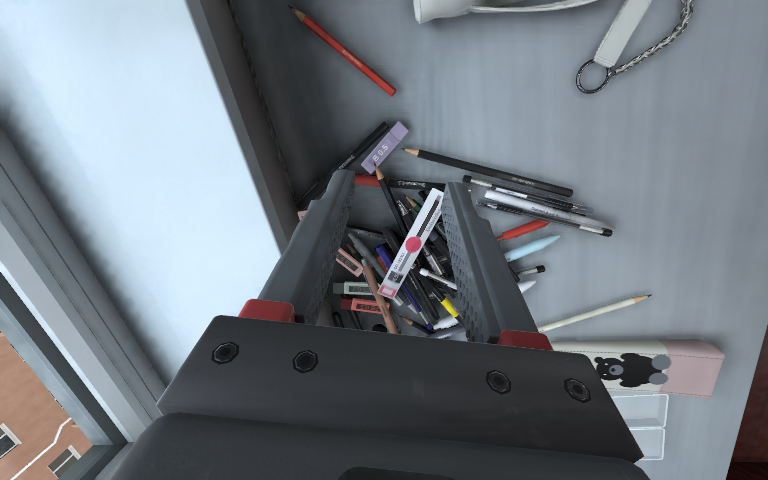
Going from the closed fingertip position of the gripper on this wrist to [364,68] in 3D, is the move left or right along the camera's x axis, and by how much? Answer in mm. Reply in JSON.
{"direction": "left", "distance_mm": 27}

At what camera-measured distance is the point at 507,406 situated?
5.3cm

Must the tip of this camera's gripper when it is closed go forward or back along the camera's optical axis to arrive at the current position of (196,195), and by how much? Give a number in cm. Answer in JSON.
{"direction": "forward", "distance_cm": 7.6}

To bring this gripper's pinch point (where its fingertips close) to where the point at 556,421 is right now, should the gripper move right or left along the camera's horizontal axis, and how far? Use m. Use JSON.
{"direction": "right", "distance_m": 0.022}

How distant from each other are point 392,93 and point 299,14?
0.360 ft

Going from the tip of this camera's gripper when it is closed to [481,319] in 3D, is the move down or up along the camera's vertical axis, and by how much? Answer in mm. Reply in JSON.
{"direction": "down", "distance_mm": 51}

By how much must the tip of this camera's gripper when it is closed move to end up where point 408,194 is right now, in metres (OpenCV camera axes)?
(0.019, -0.023, 0.166)

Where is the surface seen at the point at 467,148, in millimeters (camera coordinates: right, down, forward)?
(85, -93, 305)

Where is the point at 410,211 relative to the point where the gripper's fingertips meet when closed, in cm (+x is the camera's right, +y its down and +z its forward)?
(2.1, -0.4, 16.6)

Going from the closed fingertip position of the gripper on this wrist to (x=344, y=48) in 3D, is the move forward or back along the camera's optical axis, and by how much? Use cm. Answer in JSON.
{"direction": "forward", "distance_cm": 11.6}

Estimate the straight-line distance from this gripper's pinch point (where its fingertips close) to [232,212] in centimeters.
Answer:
15.2

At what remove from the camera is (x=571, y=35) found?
25.9 centimetres

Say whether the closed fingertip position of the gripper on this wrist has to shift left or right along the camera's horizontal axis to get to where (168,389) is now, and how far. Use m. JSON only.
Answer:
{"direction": "left", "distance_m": 0.045}

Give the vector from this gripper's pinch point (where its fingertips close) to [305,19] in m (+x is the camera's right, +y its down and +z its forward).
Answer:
(-0.081, -0.176, 0.111)

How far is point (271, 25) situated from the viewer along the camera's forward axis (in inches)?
11.37

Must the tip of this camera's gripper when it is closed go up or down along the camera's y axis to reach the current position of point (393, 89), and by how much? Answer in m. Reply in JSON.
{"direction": "up", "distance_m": 0.117}

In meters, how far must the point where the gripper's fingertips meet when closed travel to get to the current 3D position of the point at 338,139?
0.183

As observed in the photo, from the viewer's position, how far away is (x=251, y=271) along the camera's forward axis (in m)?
0.262
